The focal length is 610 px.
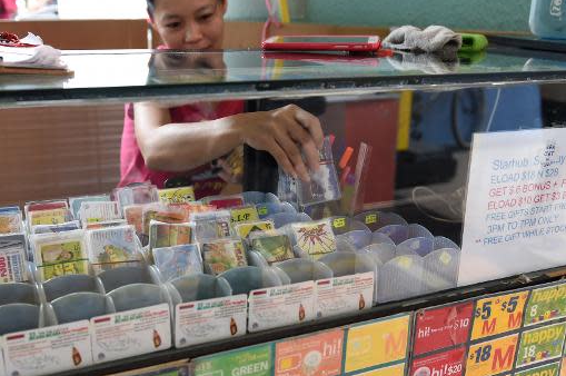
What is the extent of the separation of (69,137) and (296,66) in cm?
149

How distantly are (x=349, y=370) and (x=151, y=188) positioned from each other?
0.49 meters

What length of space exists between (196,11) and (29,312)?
1073mm

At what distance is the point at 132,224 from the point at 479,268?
57cm

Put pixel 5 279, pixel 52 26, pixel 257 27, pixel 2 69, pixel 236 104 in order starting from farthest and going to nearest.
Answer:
pixel 257 27 > pixel 52 26 > pixel 236 104 > pixel 5 279 > pixel 2 69

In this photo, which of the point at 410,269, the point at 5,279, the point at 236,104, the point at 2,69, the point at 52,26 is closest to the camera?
the point at 2,69

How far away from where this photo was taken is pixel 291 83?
2.50ft

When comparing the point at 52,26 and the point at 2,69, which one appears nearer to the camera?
the point at 2,69

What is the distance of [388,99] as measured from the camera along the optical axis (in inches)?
95.8

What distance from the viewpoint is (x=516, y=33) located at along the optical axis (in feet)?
5.55

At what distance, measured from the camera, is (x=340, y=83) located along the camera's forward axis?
80 cm

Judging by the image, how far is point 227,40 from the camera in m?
2.85

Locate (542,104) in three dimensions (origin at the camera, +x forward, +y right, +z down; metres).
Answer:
(1.82, 0.75, -0.24)

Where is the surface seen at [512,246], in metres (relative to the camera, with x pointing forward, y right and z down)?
(1.03, 0.38, 0.10)

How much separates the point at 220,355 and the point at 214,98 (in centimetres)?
34

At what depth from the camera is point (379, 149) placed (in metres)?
2.30

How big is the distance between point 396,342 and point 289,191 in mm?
359

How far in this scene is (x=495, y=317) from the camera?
102 cm

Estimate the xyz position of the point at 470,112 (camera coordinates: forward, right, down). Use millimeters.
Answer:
(3084, 927, -371)

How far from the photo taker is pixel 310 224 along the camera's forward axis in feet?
3.27

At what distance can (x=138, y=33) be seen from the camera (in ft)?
7.39

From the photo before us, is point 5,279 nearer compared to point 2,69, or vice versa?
point 2,69

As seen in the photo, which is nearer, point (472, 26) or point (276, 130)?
point (276, 130)
